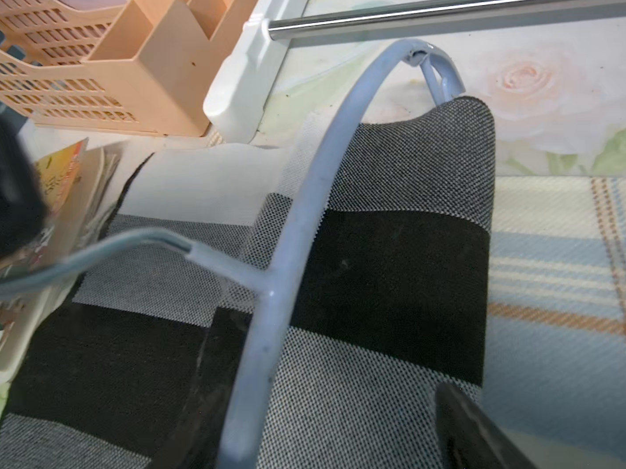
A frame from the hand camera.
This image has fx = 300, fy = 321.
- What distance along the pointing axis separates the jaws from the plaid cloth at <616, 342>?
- 0.051 m in the pointing direction.
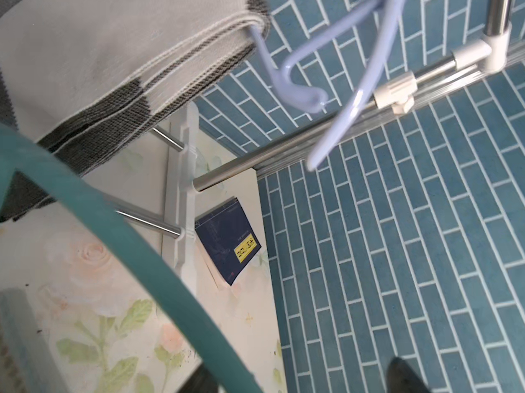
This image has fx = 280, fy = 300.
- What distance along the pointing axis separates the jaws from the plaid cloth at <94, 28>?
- 0.120 m in the pointing direction.
